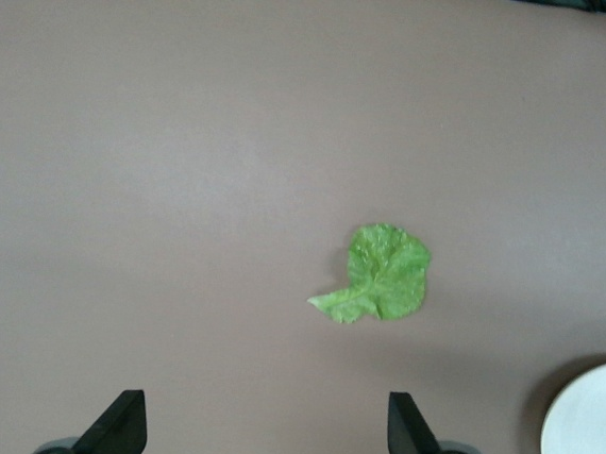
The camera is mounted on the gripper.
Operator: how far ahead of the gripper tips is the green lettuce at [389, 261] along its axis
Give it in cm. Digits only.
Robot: 38.9
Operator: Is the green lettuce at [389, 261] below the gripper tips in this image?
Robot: no
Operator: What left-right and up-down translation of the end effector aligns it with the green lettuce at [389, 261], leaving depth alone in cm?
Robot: 13.9 to the right, 2.7 up
